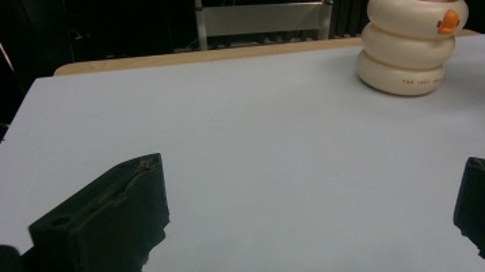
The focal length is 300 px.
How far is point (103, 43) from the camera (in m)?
1.63
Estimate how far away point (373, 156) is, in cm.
25.0
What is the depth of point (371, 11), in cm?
31.5
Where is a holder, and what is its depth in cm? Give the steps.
Pixel: (411, 48)
Opposite edges: (362, 32), (453, 49)
Apparent span = sqrt((453 - 362)^2 + (49 - 32)^2) = 93 px
True span ≈ 9.7 cm
Distance = focal length * true span / apparent span = 300 * 9.7 / 93 = 31.3 cm
